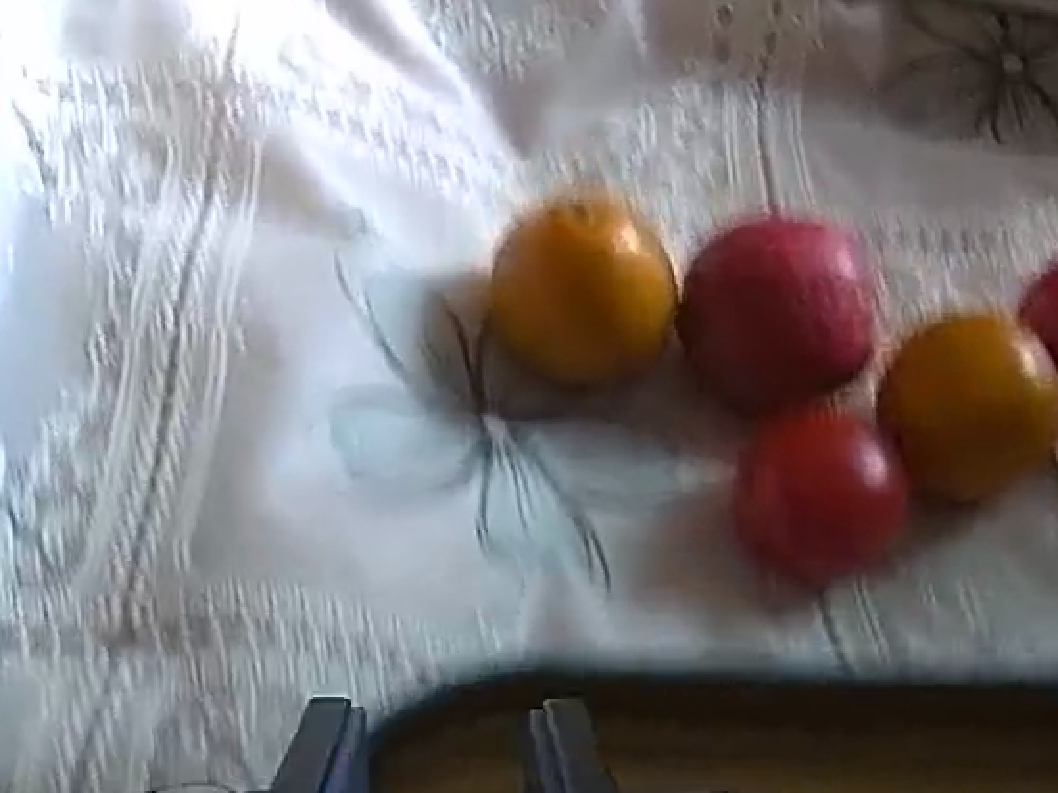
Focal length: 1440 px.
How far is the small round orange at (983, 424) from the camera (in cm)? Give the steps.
Real size: about 3.6 cm
Opposite edges: (928, 325), (1015, 481)
Size in pixels = sqrt((1015 - 928)^2 + (481 - 325)^2) = 179 px
Depth = focal length * real size / size in pixels = 1440 * 3.6 / 179 = 29.0 cm
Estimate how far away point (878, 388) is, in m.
0.281
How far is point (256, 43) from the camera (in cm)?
31.1
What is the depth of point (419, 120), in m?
0.319
